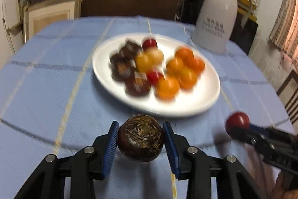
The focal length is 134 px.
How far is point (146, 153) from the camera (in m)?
0.10
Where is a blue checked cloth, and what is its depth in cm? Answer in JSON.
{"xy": [40, 88], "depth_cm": 21.3}
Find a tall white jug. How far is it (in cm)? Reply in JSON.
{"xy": [218, 20], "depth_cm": 34.1}
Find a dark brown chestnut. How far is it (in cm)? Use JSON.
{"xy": [141, 136], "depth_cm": 10.0}
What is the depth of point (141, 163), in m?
0.15
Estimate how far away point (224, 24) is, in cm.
34.0
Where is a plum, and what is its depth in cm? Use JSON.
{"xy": [237, 120], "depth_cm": 14.7}
